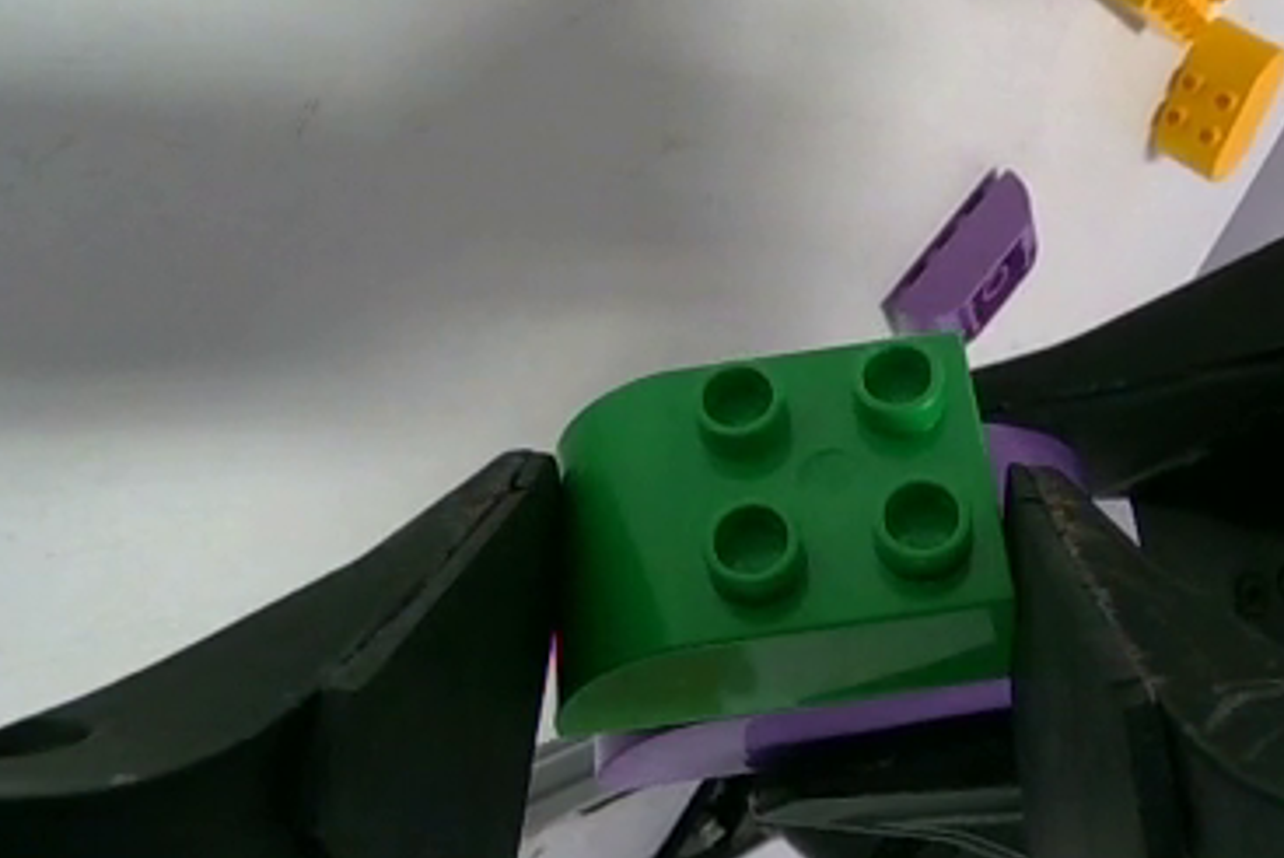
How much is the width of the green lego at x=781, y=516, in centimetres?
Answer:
I'd estimate 4.2cm.
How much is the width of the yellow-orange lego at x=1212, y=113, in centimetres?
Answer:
I'd estimate 4.2cm.
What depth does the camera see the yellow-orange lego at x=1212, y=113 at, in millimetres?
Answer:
Depth: 567mm.
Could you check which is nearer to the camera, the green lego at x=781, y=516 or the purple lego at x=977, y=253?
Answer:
It's the green lego.
